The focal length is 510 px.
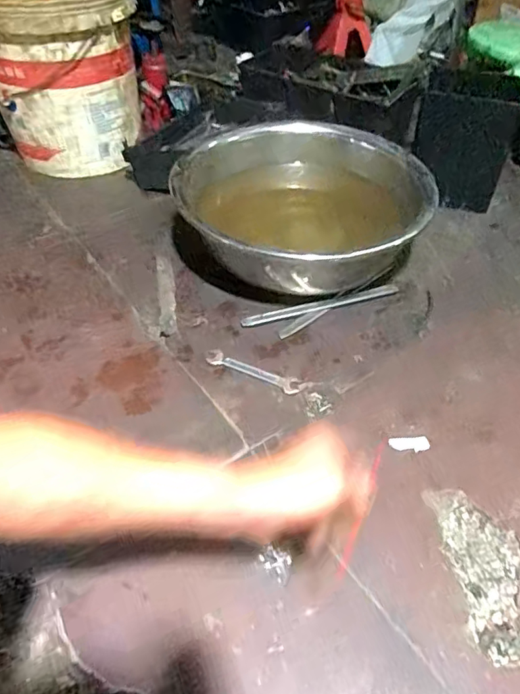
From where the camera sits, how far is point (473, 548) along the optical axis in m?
0.579

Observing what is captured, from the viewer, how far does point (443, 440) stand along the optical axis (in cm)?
65.5

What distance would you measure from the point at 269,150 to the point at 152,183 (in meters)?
0.260

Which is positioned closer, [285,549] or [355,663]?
[355,663]

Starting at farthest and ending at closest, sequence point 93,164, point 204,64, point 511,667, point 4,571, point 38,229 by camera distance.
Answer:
point 204,64
point 93,164
point 38,229
point 4,571
point 511,667

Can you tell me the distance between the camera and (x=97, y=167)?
107.9 centimetres

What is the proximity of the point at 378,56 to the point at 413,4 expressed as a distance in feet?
0.547

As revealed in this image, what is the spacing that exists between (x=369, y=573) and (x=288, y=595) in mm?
89

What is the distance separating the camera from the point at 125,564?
562mm

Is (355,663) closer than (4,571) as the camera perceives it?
Yes

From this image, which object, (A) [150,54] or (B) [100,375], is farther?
(A) [150,54]

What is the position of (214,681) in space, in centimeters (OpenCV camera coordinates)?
(-4.1, 31.2, 49.2)

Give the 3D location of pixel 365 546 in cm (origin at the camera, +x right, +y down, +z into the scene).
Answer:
(11.7, 21.9, 56.6)

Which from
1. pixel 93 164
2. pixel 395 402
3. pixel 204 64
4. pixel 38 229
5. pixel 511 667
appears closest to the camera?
pixel 511 667

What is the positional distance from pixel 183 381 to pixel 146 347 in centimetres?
8.7

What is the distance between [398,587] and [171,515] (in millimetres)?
309

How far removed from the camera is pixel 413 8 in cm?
151.4

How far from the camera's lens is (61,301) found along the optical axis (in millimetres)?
808

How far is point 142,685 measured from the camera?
49.2 centimetres

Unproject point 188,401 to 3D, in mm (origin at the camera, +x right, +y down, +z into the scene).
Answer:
(-94, 72, 694)

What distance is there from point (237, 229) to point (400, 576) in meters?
0.627

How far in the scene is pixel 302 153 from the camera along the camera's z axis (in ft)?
3.206

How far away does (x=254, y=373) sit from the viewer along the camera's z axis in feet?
2.390
